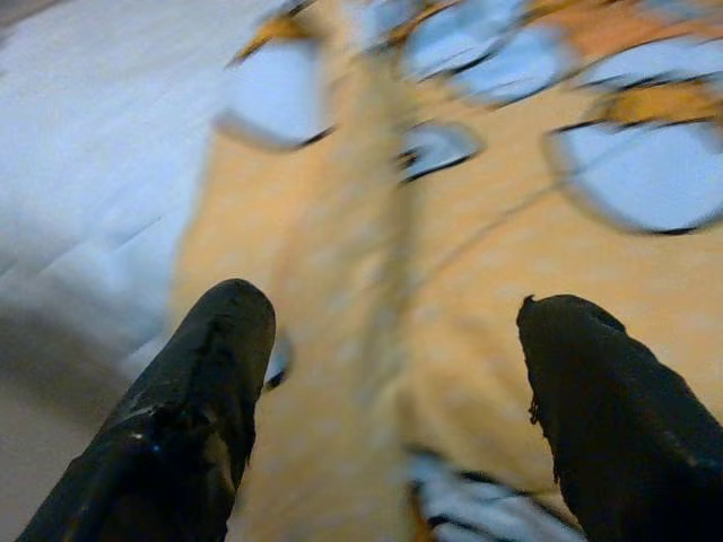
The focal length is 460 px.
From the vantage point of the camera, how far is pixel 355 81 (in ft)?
0.994

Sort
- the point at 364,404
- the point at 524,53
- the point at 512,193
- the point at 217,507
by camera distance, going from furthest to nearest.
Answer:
the point at 524,53, the point at 512,193, the point at 364,404, the point at 217,507

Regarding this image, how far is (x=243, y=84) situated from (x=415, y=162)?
0.152m

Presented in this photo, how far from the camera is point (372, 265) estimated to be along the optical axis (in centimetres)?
26.3

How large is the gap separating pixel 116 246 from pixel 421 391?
0.994 ft

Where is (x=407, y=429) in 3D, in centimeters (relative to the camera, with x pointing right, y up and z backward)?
(2.7, -9.3, -26.6)

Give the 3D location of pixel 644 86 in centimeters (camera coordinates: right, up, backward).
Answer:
(22.4, 14.4, -36.3)

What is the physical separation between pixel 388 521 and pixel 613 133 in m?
0.302

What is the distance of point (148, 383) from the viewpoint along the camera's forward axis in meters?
0.064

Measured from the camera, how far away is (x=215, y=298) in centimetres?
8.9

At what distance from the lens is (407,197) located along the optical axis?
0.320 m

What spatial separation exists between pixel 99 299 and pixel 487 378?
35.0 centimetres

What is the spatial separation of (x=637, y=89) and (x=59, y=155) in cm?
56.8

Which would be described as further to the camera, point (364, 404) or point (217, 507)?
point (364, 404)

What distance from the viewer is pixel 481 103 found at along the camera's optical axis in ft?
1.280

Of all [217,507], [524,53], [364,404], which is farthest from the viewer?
[524,53]

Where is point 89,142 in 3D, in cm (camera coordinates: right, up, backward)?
(-30.0, 13.9, -51.0)

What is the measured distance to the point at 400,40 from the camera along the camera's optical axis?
47.4 centimetres

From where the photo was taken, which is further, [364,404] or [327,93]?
[327,93]

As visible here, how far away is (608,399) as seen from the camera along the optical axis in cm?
6.8

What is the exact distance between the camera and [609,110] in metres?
0.349

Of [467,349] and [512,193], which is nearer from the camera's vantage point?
[467,349]

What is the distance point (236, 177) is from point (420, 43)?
0.271m
